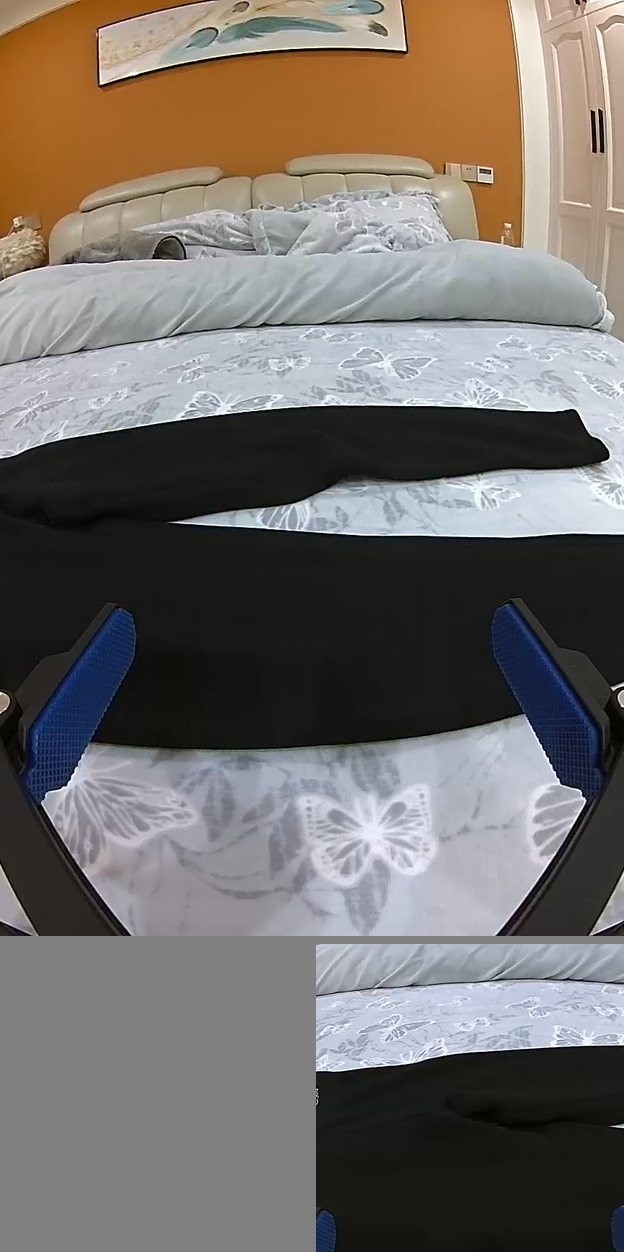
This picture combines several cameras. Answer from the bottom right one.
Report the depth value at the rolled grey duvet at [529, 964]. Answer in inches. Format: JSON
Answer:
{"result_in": 34.9}
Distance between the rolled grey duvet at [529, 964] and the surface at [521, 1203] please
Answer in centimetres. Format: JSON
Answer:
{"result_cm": 77.2}
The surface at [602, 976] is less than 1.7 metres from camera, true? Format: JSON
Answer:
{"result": true}
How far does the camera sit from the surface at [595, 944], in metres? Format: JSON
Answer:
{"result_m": 0.844}
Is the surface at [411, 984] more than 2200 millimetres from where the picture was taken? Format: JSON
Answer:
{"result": false}
